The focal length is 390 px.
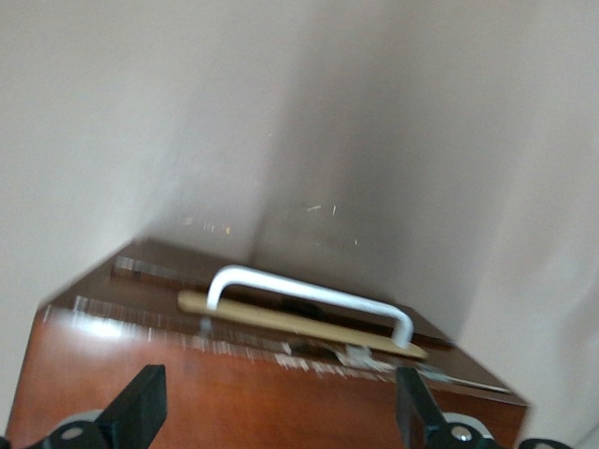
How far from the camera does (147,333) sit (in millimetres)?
232

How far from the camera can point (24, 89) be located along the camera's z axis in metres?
0.388

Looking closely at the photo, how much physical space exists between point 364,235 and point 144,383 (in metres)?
0.361

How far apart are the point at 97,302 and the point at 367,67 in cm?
36.3

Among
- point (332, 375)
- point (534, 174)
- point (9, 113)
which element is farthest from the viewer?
point (534, 174)

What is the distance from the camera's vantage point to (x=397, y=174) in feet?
1.525

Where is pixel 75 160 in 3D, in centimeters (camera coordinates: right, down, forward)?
(-23.1, -6.5, 40.4)

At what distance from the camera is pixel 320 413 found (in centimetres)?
25.8

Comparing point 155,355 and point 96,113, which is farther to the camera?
point 96,113

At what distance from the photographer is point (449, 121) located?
466 millimetres

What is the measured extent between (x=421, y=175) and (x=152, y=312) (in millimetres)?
345

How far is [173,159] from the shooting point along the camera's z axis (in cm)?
42.0

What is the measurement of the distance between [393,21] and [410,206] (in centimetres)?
21.2

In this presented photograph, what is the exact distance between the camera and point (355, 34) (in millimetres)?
434

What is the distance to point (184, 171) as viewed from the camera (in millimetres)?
423

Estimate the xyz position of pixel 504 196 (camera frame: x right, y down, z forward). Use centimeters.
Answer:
(26.2, -3.6, 49.2)

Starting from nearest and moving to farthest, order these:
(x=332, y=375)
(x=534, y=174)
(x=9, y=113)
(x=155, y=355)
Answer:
(x=155, y=355) < (x=332, y=375) < (x=9, y=113) < (x=534, y=174)

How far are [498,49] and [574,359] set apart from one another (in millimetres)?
438

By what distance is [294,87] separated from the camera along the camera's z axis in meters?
0.431

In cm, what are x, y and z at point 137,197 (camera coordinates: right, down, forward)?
(-17.2, -2.9, 41.9)

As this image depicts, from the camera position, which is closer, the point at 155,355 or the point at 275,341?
the point at 155,355

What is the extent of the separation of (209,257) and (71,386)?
0.217 m

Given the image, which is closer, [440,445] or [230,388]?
[440,445]
